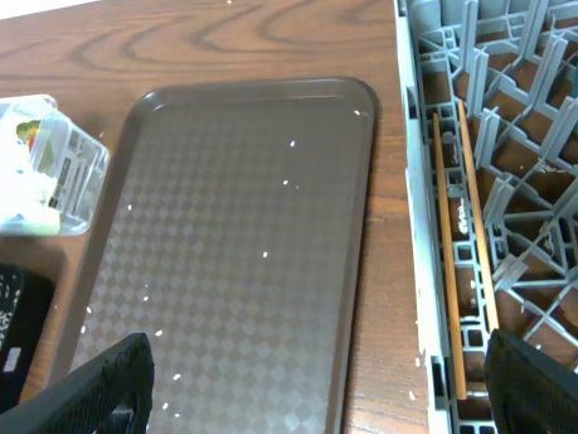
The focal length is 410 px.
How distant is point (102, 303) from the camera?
441 millimetres

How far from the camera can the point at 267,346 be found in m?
0.367

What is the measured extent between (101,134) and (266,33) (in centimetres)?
24.1

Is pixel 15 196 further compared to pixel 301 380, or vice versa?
pixel 15 196

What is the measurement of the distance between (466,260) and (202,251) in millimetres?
252

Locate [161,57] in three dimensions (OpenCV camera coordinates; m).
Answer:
(-0.163, -0.206, 0.539)

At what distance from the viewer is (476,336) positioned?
0.302 m

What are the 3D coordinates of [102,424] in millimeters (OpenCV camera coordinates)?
(-28, 31, 63)

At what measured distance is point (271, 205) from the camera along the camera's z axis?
0.413m

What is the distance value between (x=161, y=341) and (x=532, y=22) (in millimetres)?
437

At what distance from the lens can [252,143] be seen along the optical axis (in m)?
0.445

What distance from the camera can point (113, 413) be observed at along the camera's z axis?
0.066 m

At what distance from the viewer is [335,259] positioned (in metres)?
0.372

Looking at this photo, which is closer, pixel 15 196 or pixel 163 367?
pixel 163 367

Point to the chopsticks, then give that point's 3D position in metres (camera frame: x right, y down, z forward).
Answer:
(482, 245), at (0.155, 0.023, 0.316)

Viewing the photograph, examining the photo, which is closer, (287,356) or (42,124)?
(287,356)

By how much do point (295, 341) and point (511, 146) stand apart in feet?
0.843

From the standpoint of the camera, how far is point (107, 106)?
542 millimetres
